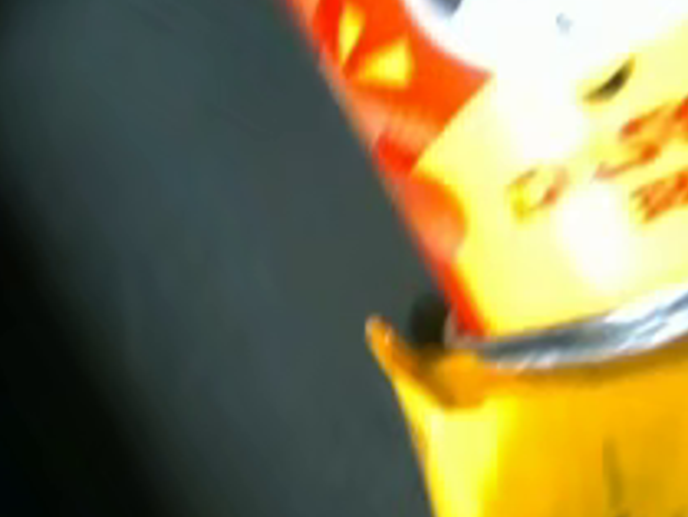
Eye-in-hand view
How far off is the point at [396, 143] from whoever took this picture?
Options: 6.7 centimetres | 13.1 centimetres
13.1 centimetres
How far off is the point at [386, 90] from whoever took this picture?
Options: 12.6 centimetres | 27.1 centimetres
12.6 centimetres
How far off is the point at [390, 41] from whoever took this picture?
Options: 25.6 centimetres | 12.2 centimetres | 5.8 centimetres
12.2 centimetres
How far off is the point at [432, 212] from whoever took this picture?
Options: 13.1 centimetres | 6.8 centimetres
13.1 centimetres
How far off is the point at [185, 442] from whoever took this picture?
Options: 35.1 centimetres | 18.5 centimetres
18.5 centimetres
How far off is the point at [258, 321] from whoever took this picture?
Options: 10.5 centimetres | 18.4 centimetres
18.4 centimetres
